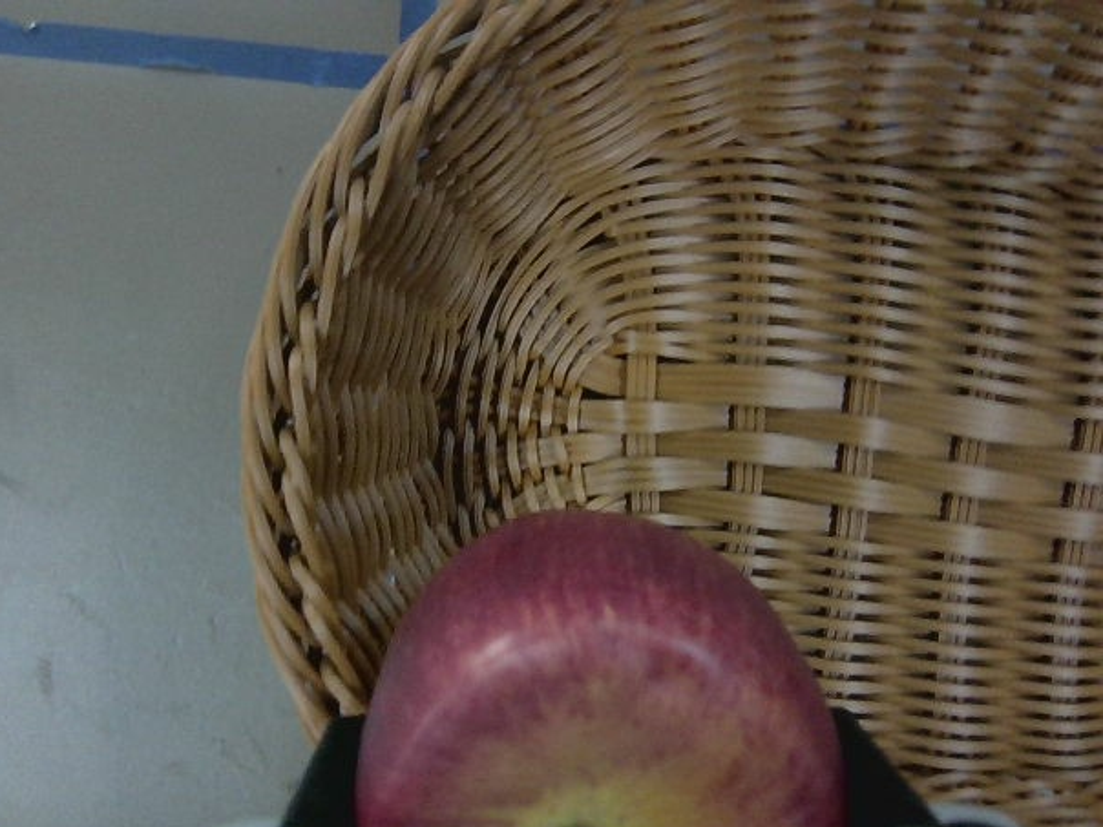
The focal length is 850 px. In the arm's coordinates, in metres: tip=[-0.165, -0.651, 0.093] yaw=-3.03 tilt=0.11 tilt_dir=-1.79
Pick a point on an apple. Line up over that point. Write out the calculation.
Apple: pixel (598, 703)
Spot straight below the gripper: (585, 745)
Offset right in the image ≈ -0.003 m
Offset up in the image ≈ 0.021 m
Image right, in the arm's axes = (cos(yaw), sin(yaw)) = (cos(-3.03), sin(-3.03)) = (-0.994, -0.111)
Image up, in the arm's axes = (-sin(yaw), cos(yaw)) = (0.111, -0.994)
Move = offset right * image right + offset up * image up = -0.003 * (-0.994, -0.111) + 0.021 * (0.111, -0.994) = (0.005, -0.021) m
Goal = tip + move = (-0.165, -0.651) + (0.005, -0.021) = (-0.160, -0.672) m
Length of the move = sqrt(0.005^2 + (-0.021)^2) = 0.022 m
Lined up already (within 0.02 m)? 0.022 >= 0.02, so no
